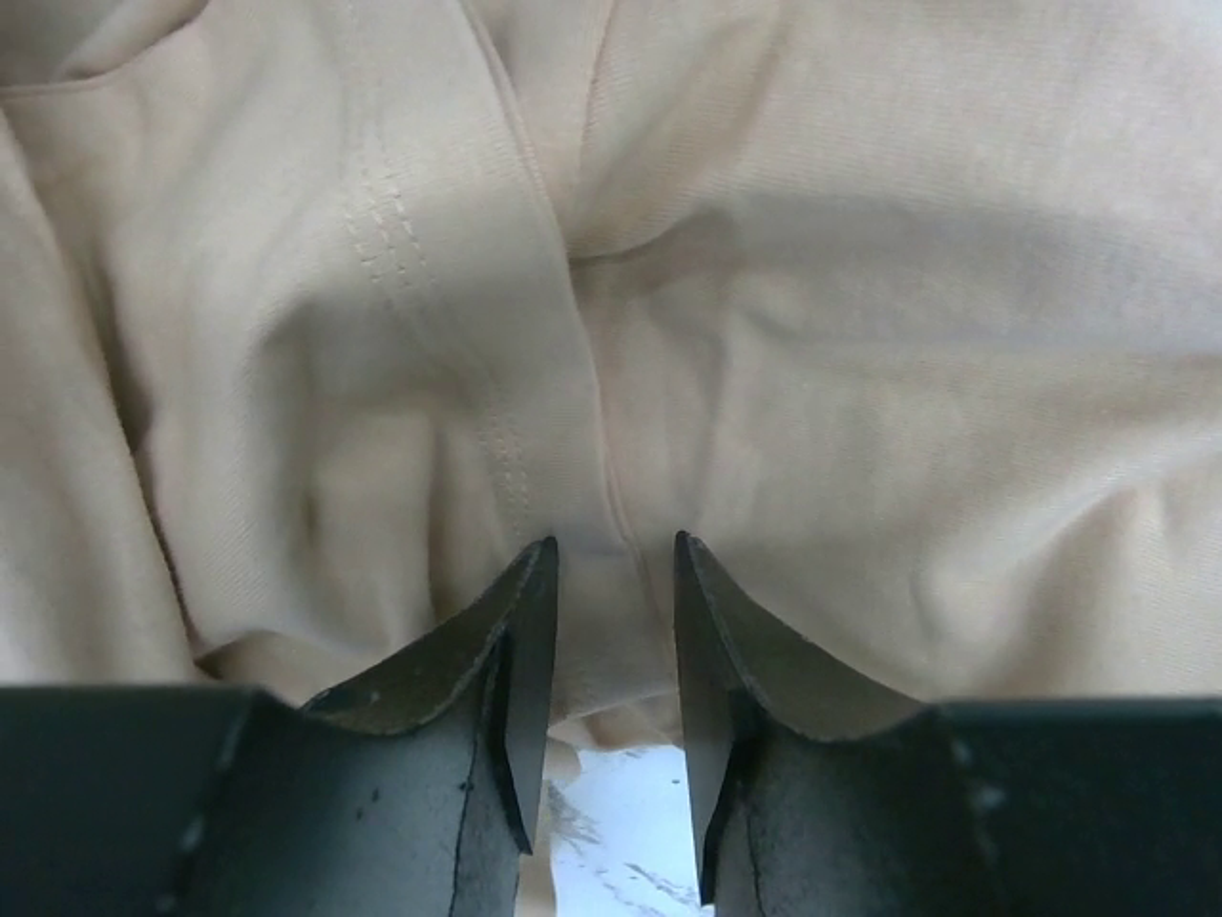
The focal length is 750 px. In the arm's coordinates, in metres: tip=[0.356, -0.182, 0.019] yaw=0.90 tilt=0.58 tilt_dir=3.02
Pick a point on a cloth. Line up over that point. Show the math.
Cloth: pixel (388, 295)
Spot straight below the gripper: (613, 554)
Error right in the image ~ -0.031 m
Error up in the image ~ 0.053 m
Image right, in the arm's axes = (cos(yaw), sin(yaw)) = (cos(0.90), sin(0.90)) = (0.622, 0.783)
Image up, in the arm's axes = (-sin(yaw), cos(yaw)) = (-0.783, 0.622)
Move = error right * image right + error up * image up = -0.031 * (0.622, 0.783) + 0.053 * (-0.783, 0.622) = (-0.061, 0.009) m
Goal = tip + move = (0.356, -0.182) + (-0.061, 0.009) = (0.295, -0.173) m
Distance to move = sqrt((-0.061)**2 + 0.009**2) = 0.062 m
Already lined up (within 0.02 m)? 0.062 >= 0.02, so no
